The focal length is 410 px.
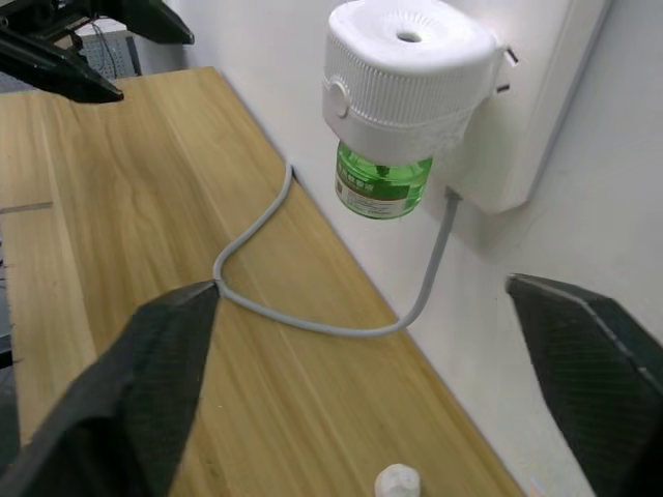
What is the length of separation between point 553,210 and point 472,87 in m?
0.091

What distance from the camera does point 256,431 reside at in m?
0.294

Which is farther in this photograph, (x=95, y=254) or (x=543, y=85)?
(x=95, y=254)

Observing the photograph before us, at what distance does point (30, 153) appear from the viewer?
1.523 ft

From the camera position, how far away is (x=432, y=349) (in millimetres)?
345

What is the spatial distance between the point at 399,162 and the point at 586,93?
0.290 feet

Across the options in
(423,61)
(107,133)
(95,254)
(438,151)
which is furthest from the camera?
(107,133)

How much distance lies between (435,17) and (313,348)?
26.0 cm

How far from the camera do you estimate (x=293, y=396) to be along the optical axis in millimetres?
314

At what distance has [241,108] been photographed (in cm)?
57.5

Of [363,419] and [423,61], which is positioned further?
[363,419]

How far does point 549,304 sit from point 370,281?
312 mm

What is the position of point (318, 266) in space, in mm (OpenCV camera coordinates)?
(-14, 17, 399)

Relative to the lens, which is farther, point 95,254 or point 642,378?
point 95,254

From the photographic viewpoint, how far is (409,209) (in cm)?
19.4

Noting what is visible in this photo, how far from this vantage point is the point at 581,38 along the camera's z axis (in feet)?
0.471

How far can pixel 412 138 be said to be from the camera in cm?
14.8

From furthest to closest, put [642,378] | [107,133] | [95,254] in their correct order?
[107,133] > [95,254] > [642,378]

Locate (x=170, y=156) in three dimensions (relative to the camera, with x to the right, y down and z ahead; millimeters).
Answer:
(-195, -112, 489)

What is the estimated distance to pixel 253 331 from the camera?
345 millimetres

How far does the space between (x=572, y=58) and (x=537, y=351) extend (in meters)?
0.118

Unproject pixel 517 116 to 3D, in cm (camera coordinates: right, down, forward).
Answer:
(7.5, -5.4, 16.5)

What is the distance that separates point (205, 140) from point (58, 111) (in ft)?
0.654
